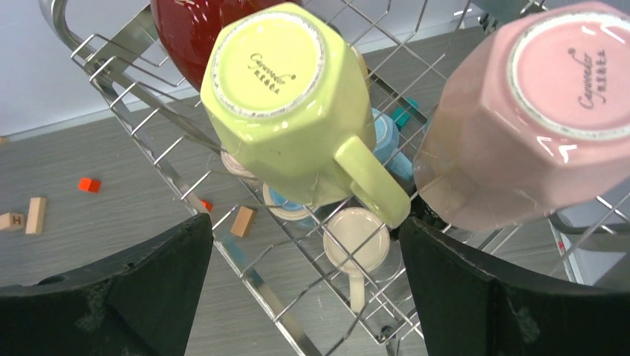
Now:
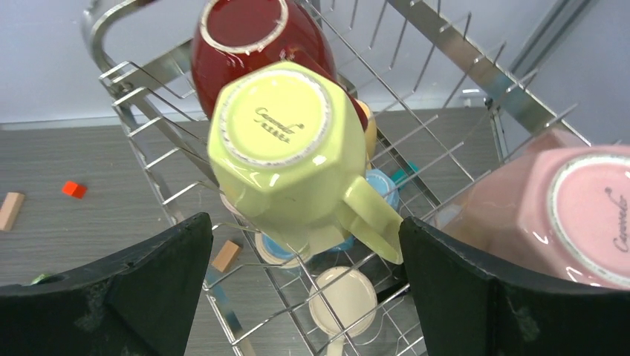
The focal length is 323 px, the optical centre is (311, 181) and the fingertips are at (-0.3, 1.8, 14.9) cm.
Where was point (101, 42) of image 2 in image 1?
[62, 18]
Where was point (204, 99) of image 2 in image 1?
[179, 62]
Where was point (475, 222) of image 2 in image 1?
[447, 117]
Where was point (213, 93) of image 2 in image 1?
[185, 52]
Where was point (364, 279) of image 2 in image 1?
[375, 218]
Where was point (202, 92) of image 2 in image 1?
[174, 54]
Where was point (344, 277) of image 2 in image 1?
[354, 218]
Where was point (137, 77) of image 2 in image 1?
[109, 51]
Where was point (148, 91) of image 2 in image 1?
[125, 63]
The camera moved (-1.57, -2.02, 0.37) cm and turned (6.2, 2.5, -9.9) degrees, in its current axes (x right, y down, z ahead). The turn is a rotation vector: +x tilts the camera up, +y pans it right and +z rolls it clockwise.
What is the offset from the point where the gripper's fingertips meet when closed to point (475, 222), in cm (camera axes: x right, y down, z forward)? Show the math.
Match in image 1: (447, 117)
Lens distortion: small
With the camera's turn undone = (447, 117) rotated by (-6.2, -2.5, 9.9) degrees = (435, 176)
Shift in y = 176 − 222 = -46 px
Pixels from centre = 176 − 181 = -5 px
Depth = (focal length × move down − pixels from centre × move ahead) / shift = (323 × (-2.02) − (-5) × 0.37) / (-46) = (-652.46 − (-1.85)) / (-46) = -650.61 / (-46) = 14.1 cm
Right of the camera = (x − centre x) × depth / focal length = (475 − 311) × 14.1 / 323 = 7.2 cm
Down from the camera = (y − centre y) × depth / focal length = (222 − 181) × 14.1 / 323 = 1.8 cm
Offset = (right, down, depth) − fingertips = (7.2, 1.8, 14.1) − (-0.3, 1.8, 14.9) = (7.5, 0.0, -0.8) cm
Between the fingers? no
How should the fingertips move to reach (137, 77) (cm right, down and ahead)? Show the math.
Match in image 1: (109, 51)
Lens distortion: small
With the camera's turn undone = (109, 51) rotated by (-6.2, -2.5, 9.9) degrees = (120, 54)
Shift in y = 54 − 77 = -23 px
Pixels from centre = 54 − 181 = -127 px
Depth = (focal length × move down − pixels from centre × move ahead) / shift = (323 × (-2.02) − (-127) × 0.37) / (-23) = (-652.46 − (-46.99)) / (-23) = -605.47 / (-23) = 26.3 cm
Right of the camera ≈ -14.4 cm
Down from the camera ≈ -8.6 cm
Offset = (right, down, depth) − fingertips = (-14.4, -8.6, 26.3) − (-0.3, 1.8, 14.9) = (-14.1, -10.4, 11.4) cm
Between the fingers? no
